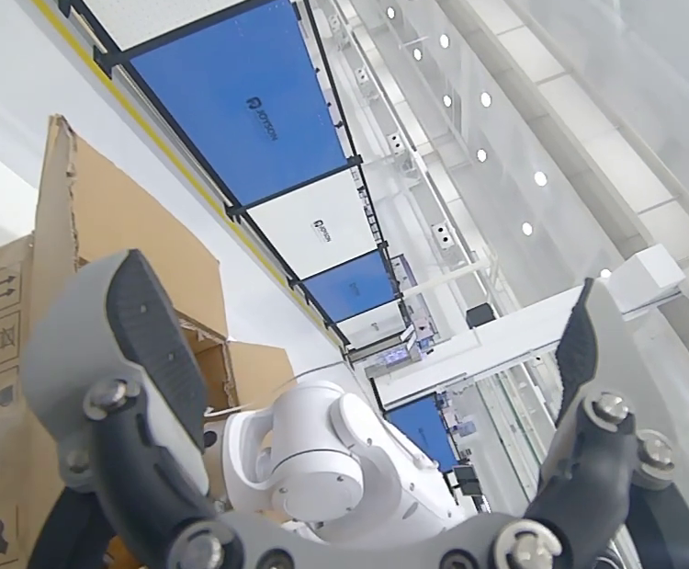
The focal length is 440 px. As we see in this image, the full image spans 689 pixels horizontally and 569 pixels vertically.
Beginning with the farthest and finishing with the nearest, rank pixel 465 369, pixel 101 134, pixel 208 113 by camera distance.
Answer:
pixel 465 369 > pixel 208 113 > pixel 101 134

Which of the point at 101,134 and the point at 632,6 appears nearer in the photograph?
the point at 101,134

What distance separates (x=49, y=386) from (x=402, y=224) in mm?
6928

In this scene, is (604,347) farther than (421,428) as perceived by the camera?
No

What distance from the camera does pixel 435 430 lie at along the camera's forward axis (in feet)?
19.66

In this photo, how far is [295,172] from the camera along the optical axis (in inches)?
130.14

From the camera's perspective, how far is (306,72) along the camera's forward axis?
2621 mm

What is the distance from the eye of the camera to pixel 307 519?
35.4 cm

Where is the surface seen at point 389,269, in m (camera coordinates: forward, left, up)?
(4.754, -0.490, 0.162)

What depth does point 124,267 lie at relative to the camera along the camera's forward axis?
0.10m

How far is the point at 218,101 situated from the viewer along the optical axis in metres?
2.65

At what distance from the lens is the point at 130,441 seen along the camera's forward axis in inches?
3.06

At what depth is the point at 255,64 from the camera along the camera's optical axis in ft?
8.19

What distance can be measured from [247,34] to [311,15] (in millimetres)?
367

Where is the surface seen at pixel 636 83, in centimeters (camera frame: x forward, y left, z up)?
(473.1, -338.7, 234.2)

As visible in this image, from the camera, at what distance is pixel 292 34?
7.851ft

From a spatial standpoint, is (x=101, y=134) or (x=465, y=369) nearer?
(x=101, y=134)

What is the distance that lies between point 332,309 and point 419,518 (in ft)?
15.69

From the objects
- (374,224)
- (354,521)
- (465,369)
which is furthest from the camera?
(465,369)

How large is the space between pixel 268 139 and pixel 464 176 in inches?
196.48

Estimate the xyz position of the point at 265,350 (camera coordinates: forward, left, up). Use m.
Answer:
(0.653, 0.115, -0.096)

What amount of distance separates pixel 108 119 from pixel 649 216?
5328mm

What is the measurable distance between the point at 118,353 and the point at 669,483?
10.5cm
